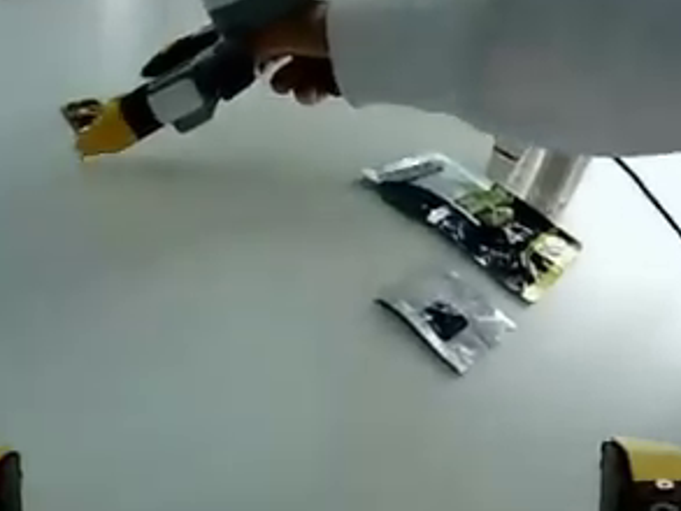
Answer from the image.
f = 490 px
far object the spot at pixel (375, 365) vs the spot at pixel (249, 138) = The spot at pixel (249, 138)
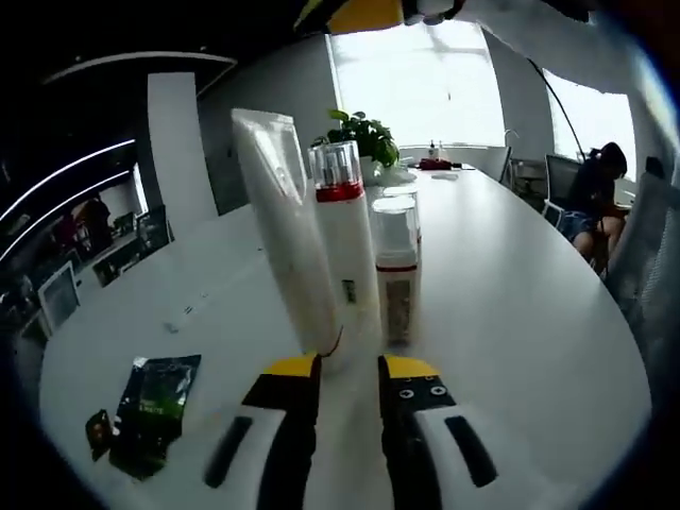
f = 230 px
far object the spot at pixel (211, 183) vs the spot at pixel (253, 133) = The spot at pixel (211, 183)
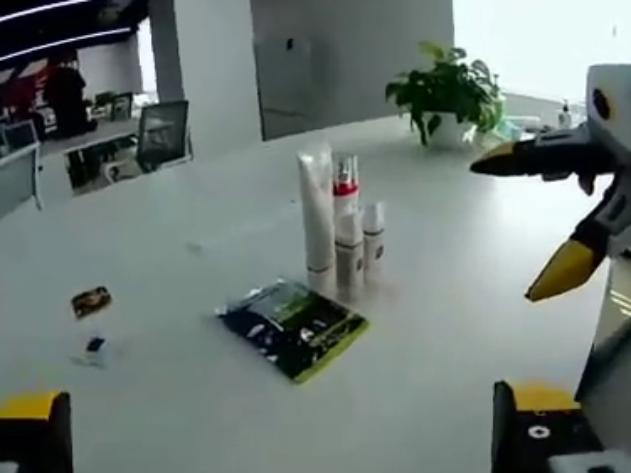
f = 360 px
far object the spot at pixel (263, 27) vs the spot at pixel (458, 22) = The spot at pixel (263, 27)
